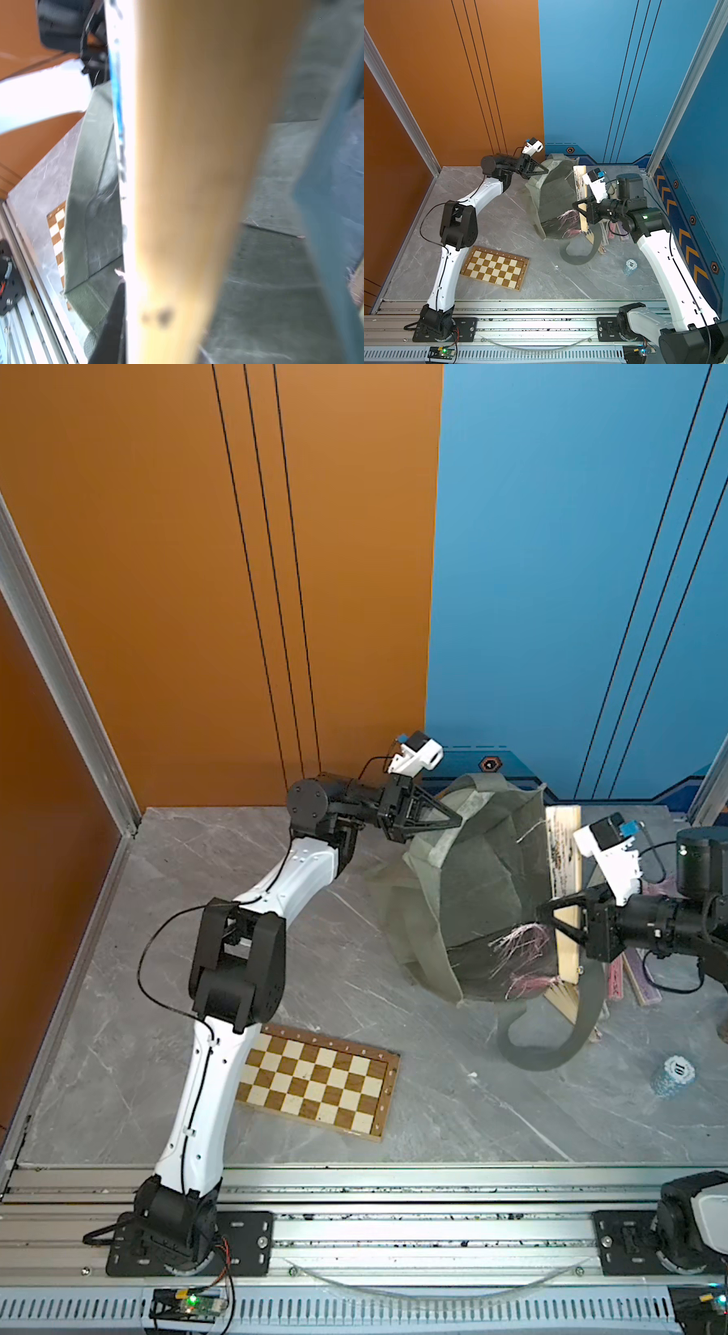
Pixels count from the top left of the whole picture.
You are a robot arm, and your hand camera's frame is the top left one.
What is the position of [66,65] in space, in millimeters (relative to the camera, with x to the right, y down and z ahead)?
(-162, -155, 260)

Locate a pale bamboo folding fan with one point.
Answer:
(186, 157)

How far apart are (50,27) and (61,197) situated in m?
0.449

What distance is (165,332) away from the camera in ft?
0.219

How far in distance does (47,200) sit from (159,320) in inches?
25.08

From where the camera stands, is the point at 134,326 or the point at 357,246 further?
the point at 357,246

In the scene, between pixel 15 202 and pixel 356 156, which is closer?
pixel 356 156

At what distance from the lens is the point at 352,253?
36.3cm

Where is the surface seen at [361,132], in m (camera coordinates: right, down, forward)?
(0.326, -0.087, 0.458)

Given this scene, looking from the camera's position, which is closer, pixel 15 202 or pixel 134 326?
pixel 134 326

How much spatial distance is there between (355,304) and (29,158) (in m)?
0.879

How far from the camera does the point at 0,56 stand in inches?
19.30

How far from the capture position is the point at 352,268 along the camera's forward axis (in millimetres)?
350

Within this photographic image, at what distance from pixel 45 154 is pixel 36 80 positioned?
55.2 centimetres

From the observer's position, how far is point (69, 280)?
175 millimetres

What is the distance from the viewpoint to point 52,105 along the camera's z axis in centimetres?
26.2

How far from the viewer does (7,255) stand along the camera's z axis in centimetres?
48.6

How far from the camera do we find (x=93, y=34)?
21.1 centimetres
